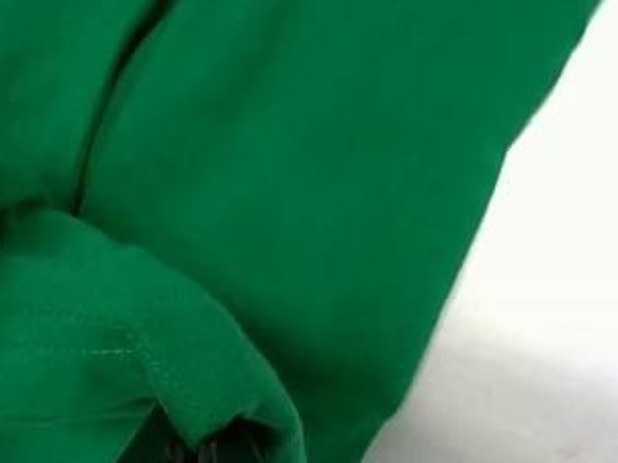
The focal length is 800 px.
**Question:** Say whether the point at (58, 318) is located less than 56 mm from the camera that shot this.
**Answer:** no

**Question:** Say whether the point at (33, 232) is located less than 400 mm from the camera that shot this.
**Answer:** yes

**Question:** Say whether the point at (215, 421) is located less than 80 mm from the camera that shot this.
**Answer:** no

